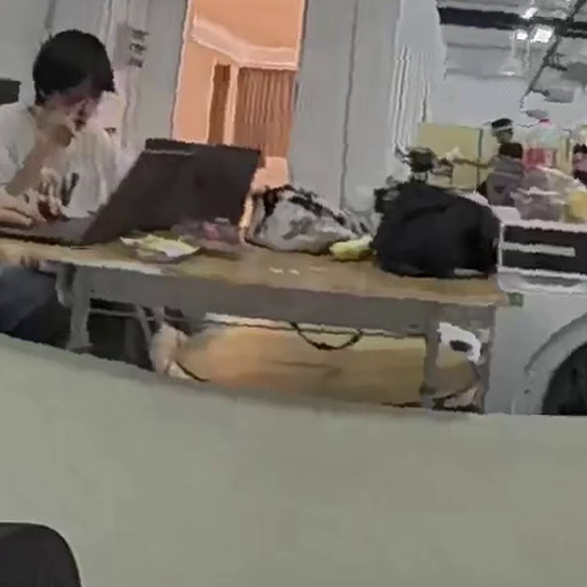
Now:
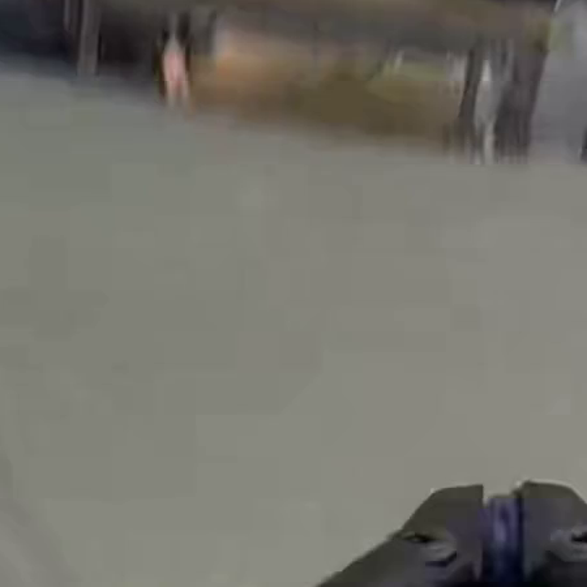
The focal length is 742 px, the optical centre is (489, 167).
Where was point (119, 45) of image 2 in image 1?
[106, 327]
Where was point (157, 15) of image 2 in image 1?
[140, 300]
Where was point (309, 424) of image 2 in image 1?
out of view
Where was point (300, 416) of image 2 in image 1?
out of view
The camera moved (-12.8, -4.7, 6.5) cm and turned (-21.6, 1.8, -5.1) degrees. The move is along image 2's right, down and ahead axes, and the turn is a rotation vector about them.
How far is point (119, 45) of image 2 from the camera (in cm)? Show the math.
Match in image 1: (106, 327)
Lens distortion: too large to triangulate
Depth ≈ 120.3 cm
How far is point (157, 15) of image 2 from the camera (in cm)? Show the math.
Match in image 1: (140, 300)
Lens distortion: too large to triangulate
Depth ≈ 120.5 cm
